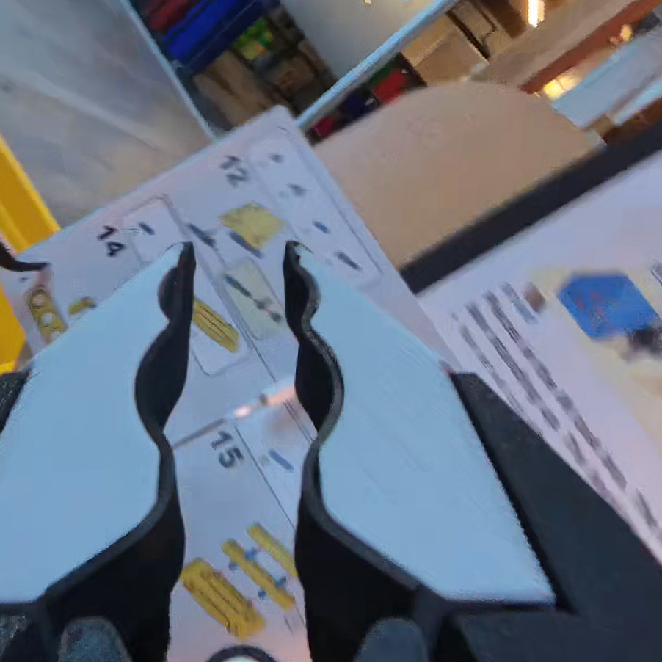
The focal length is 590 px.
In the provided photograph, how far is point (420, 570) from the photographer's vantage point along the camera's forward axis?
0.069 m

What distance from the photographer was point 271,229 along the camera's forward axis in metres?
0.210

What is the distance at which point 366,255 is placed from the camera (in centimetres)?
20.8

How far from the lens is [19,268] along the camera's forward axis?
18.9cm
